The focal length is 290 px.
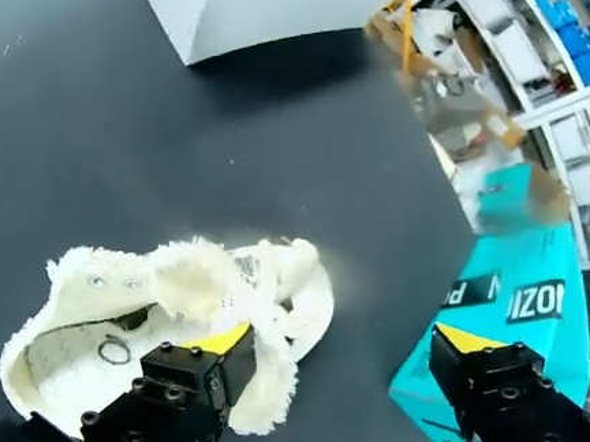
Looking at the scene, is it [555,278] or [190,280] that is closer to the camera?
[190,280]

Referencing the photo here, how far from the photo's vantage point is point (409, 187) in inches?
13.23

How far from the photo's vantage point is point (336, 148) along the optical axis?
0.298m

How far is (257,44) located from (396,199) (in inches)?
9.58

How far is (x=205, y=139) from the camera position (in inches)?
9.29

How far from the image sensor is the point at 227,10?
192mm

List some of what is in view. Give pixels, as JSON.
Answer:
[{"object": "shoe", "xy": [114, 321]}]

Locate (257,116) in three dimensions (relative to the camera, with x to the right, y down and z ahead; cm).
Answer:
(-3.8, -9.9, 26.3)

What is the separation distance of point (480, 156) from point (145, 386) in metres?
1.887

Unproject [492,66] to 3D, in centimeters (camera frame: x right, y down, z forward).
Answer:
(150.9, -128.2, 166.2)

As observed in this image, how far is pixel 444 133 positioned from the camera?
1.428m

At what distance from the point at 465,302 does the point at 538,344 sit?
0.416 ft

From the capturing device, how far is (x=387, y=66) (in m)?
0.373

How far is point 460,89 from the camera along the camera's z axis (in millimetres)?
1317

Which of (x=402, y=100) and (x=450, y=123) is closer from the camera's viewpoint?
(x=402, y=100)

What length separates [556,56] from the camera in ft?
3.541

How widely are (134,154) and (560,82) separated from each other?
2.251m

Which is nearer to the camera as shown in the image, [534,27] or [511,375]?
[511,375]
